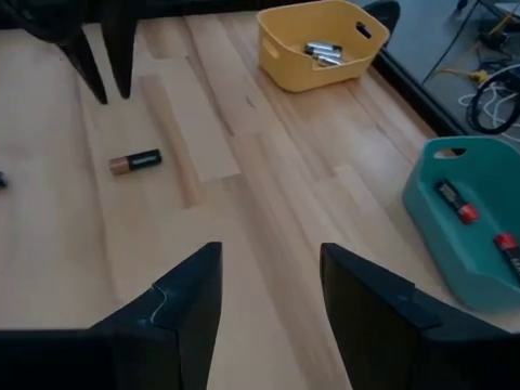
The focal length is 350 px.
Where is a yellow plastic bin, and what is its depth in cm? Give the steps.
Pixel: (330, 21)
Endpoints: (259, 53), (387, 34)
Span in pixels = sqrt((387 - 259)^2 + (53 - 34)^2) = 129 px
Real span: about 16.5 cm
Depth = focal length * real span / span in pixels = 350 * 16.5 / 129 = 44.8 cm
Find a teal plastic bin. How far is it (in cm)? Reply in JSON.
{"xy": [491, 173], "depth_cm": 34.2}
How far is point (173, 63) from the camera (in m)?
0.447
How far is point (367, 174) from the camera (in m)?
0.369
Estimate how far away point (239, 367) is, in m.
0.246
